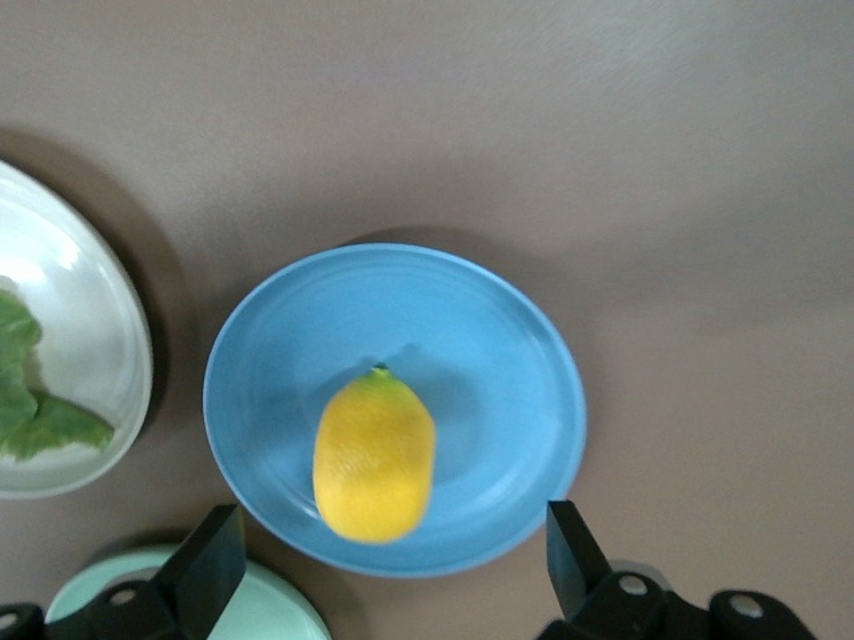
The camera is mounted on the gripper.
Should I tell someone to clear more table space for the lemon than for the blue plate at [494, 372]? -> no
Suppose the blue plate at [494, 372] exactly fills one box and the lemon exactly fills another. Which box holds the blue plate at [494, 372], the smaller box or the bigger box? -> the bigger box
